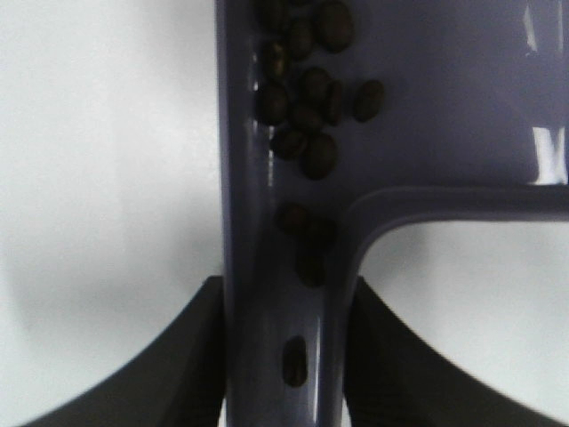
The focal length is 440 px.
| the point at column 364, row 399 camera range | 3.8 inches |
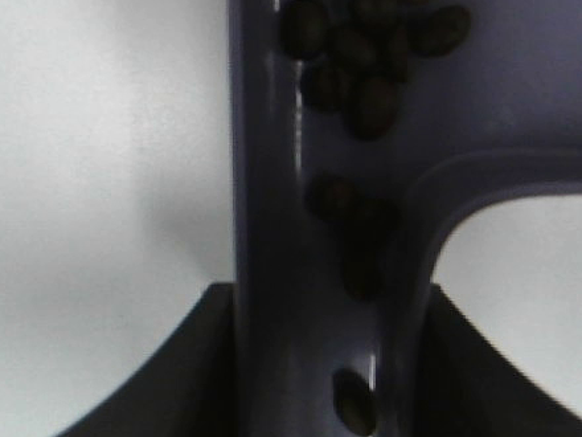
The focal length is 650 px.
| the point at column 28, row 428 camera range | 5.8 inches |
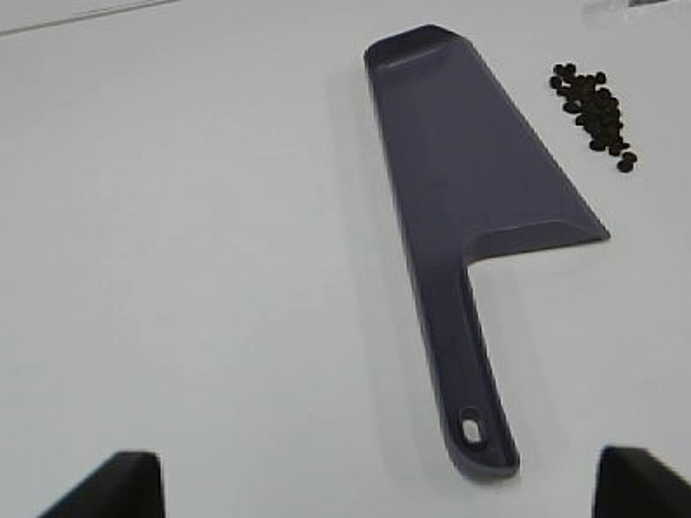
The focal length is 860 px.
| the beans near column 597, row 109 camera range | 21.9 inches |
